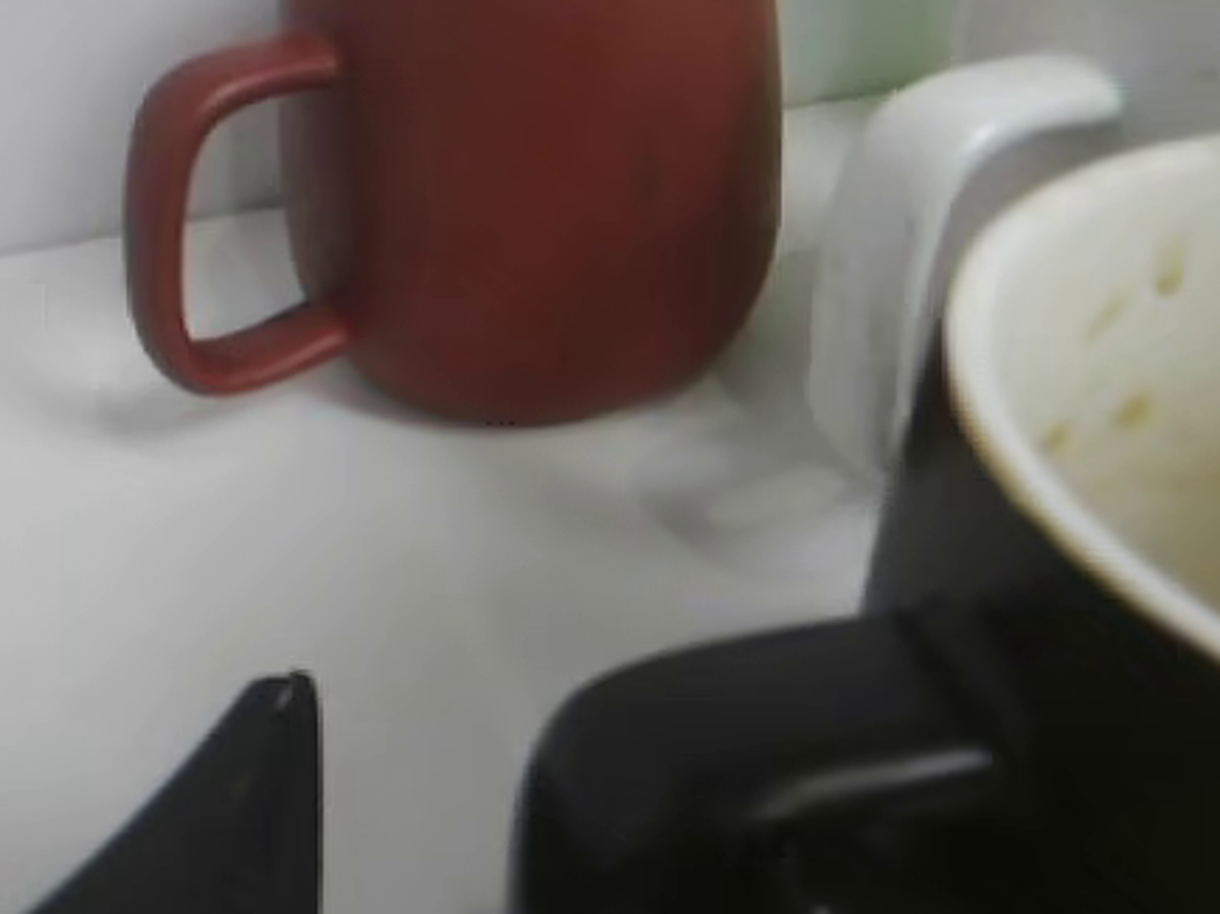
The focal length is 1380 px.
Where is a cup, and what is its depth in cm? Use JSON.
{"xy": [524, 57], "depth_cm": 20.0}
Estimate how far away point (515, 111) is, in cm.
20.4
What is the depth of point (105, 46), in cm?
29.3
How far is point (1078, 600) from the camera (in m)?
0.084
